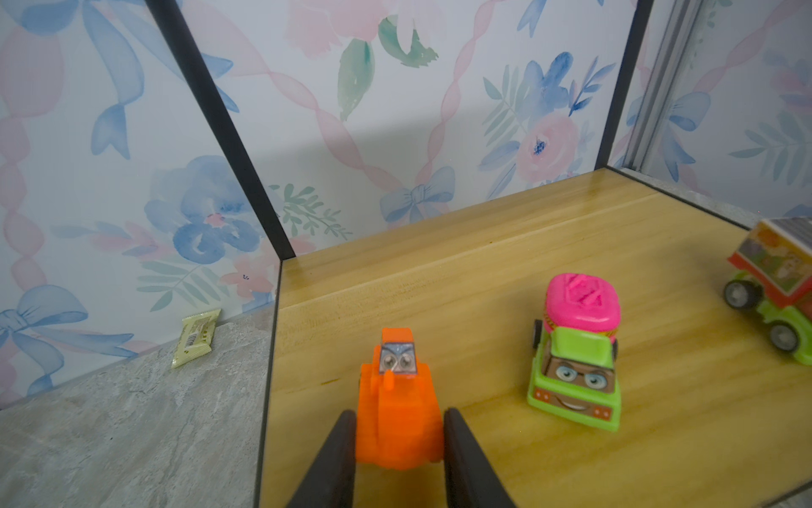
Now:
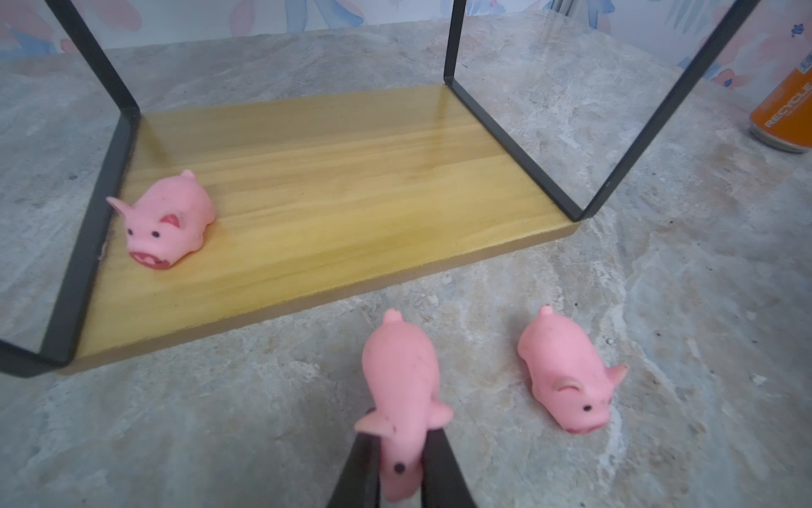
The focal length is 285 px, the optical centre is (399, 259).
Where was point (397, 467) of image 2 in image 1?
moved
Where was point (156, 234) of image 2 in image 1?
out of view
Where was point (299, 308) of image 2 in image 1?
out of view
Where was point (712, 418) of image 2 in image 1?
out of view
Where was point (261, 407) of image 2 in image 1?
out of view
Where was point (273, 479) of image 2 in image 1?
out of view
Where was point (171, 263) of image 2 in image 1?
out of view
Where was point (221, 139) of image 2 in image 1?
hidden
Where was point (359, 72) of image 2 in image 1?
hidden
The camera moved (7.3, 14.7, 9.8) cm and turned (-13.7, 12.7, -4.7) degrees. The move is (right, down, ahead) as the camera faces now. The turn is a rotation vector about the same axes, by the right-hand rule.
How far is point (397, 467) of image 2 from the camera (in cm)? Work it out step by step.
In image 1: it moved, so can't triangulate
Depth by eye ≈ 7.7 cm
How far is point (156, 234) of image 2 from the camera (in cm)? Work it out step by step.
In image 1: out of view, so can't triangulate
Depth by eye ≈ 13.6 cm
